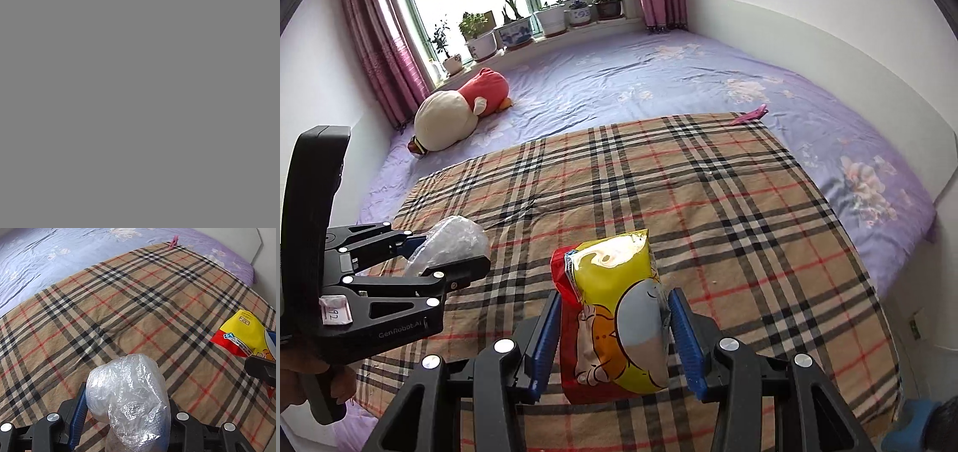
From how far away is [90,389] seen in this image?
0.087 metres

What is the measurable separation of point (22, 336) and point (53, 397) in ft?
0.342

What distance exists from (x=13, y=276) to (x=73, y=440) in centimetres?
91.8

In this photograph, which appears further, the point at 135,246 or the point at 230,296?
the point at 135,246

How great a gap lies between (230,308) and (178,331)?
0.109 m

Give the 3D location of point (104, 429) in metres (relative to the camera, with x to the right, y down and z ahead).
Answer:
(-0.028, 0.080, 0.128)

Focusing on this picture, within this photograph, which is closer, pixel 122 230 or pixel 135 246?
pixel 135 246

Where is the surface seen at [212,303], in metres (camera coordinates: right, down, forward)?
(0.113, -0.055, 0.224)

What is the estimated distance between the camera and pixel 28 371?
0.154 meters

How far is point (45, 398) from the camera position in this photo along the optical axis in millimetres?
138

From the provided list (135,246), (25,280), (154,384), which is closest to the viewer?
(154,384)

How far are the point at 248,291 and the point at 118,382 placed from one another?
0.312 meters

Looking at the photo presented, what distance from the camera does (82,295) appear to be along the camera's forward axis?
0.738ft

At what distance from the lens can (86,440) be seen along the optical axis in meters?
0.121

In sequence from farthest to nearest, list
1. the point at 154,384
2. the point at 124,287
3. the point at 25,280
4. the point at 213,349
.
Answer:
1. the point at 25,280
2. the point at 124,287
3. the point at 213,349
4. the point at 154,384

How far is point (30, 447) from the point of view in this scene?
0.054 metres

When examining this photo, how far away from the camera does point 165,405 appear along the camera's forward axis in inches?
2.95

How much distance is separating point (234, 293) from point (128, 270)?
19.5 cm

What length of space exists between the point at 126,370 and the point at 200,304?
0.179 metres

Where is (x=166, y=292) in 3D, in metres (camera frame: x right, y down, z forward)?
(0.043, -0.069, 0.230)

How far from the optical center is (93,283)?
0.243 metres

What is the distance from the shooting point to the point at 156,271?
0.264 meters

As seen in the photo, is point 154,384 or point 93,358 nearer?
point 154,384
